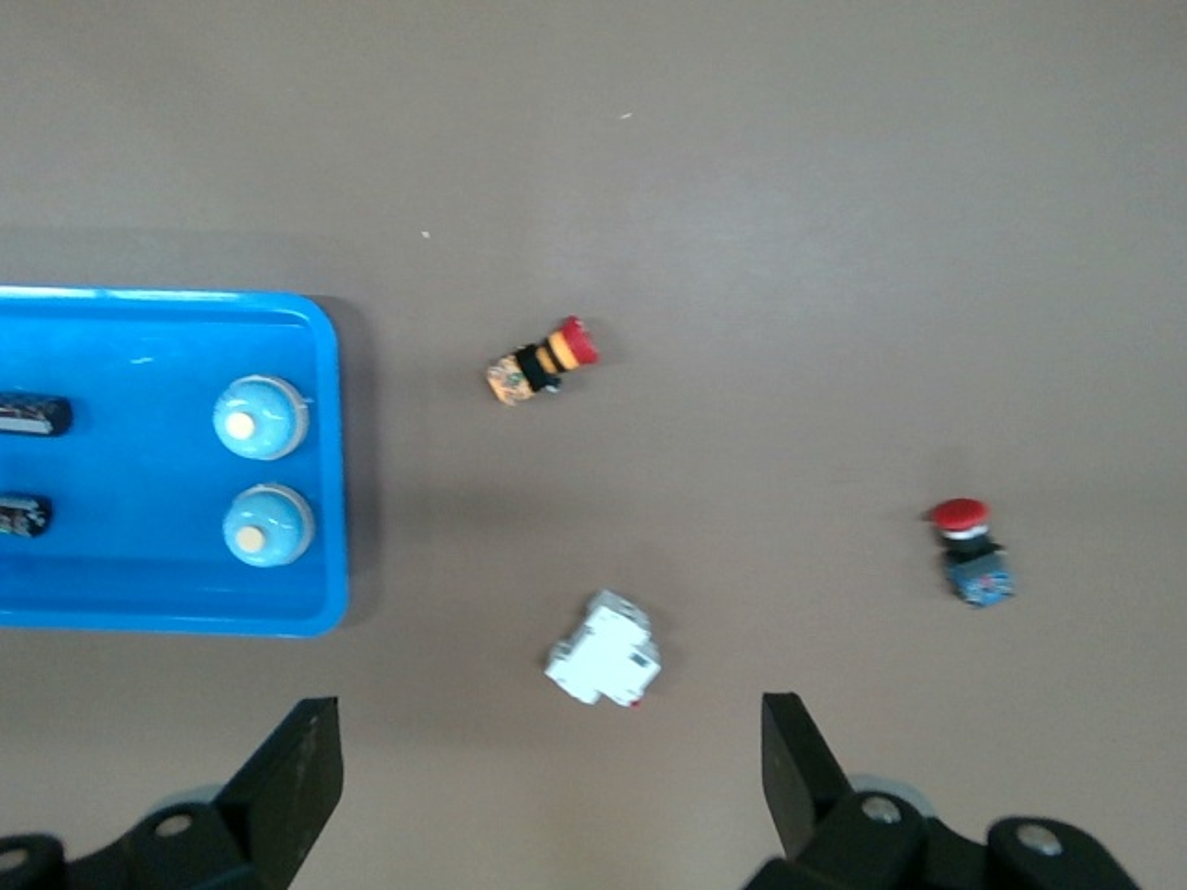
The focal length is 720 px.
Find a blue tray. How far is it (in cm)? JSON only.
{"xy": [141, 481], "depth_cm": 56.7}
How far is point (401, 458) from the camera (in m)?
0.56
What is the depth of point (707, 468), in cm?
55.1
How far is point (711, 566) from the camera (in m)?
0.57
